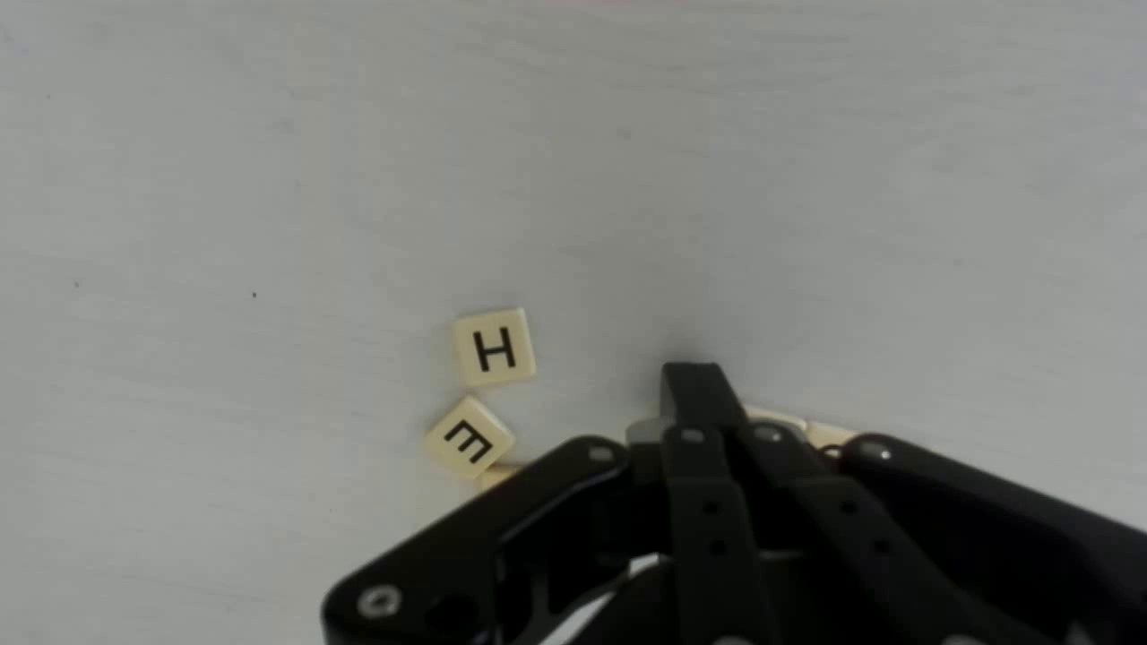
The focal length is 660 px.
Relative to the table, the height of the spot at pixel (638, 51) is 0 inches.
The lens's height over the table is 6 inches.
